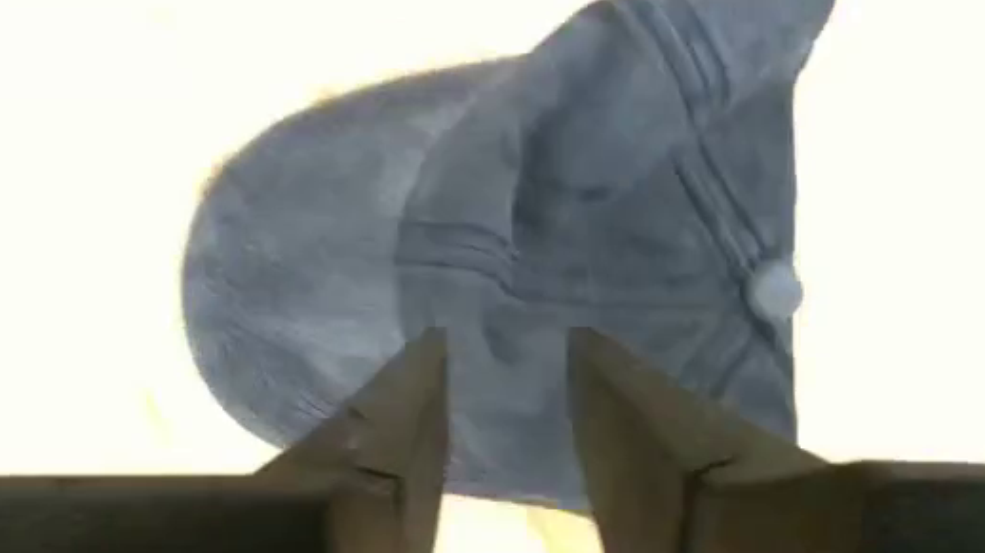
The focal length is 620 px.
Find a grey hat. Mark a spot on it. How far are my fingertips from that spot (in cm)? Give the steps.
Where the fingertips would meet: pixel (497, 351), depth ≈ 10.9 cm
Grey hat: pixel (521, 196), depth ≈ 19.9 cm
Ahead = object depth - fingertip depth = 19.9 - 10.9 = 9.0 cm
Right of the fingertips ≈ 1.7 cm
Down from the fingertips ≈ -3.5 cm
Total distance = √(ahead² + right² + down²) = √(9.0² + 1.7² + (-3.5)²) = 9.8 cm
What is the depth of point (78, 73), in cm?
25.9
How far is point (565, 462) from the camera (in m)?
0.195
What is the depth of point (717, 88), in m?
0.187
